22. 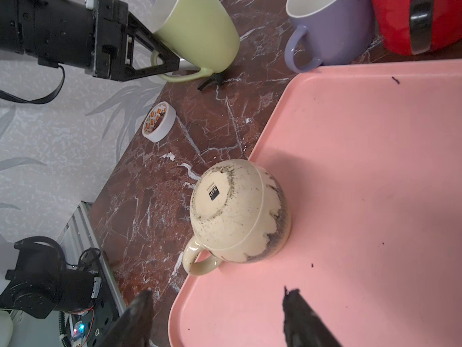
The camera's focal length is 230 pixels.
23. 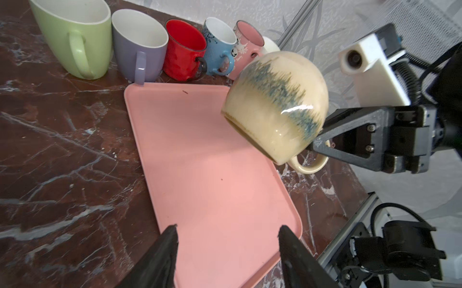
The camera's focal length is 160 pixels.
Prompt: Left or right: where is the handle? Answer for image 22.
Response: right

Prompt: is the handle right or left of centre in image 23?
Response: left

